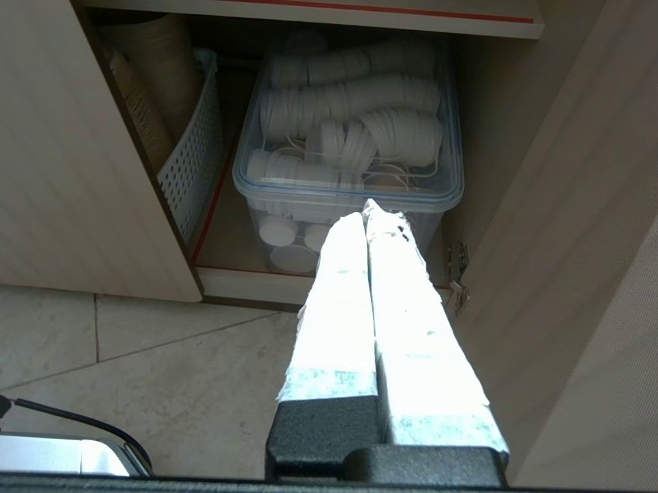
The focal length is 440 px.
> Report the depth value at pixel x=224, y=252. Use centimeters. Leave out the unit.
78.9
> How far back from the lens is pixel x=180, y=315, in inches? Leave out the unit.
31.3
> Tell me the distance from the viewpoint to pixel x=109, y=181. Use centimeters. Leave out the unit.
50.9
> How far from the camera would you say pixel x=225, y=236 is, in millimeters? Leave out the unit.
807
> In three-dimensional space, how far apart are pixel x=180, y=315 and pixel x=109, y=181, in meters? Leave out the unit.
0.349
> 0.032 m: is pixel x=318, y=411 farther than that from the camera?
yes
